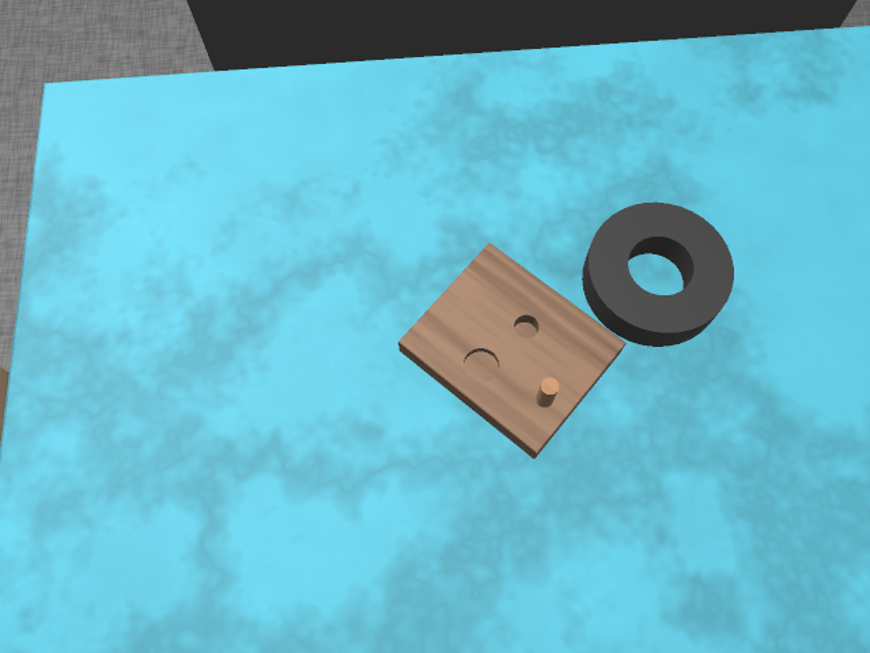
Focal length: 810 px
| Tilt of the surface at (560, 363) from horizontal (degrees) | 0 deg |
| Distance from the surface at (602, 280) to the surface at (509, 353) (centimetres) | 6 cm |
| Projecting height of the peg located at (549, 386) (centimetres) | 2 cm |
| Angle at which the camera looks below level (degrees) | 68 deg |
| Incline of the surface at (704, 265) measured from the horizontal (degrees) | 0 deg |
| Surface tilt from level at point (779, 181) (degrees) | 0 deg |
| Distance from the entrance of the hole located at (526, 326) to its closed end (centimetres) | 1 cm |
